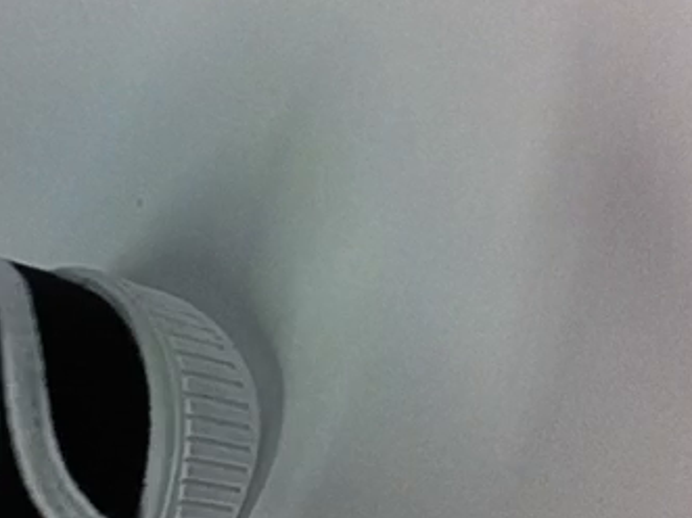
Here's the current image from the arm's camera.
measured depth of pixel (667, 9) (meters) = 0.195
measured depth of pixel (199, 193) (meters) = 0.211
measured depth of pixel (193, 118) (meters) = 0.223
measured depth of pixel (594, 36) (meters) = 0.197
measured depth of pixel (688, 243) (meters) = 0.168
